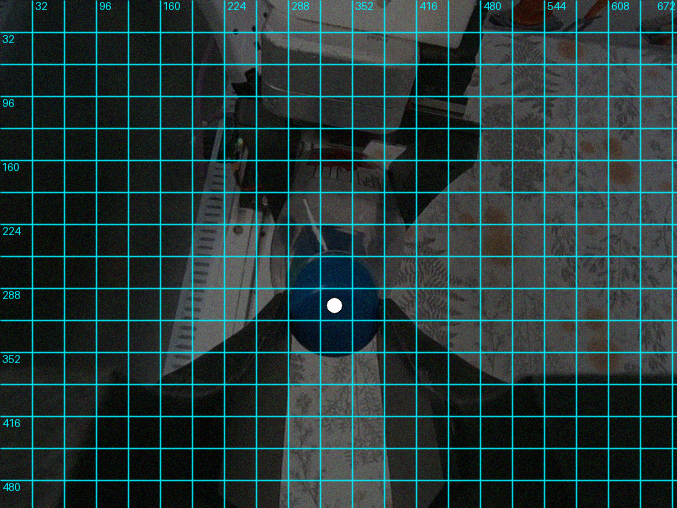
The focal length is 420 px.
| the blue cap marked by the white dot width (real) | 1.1 inches. |
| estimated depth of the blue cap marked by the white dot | 5.1 inches. |
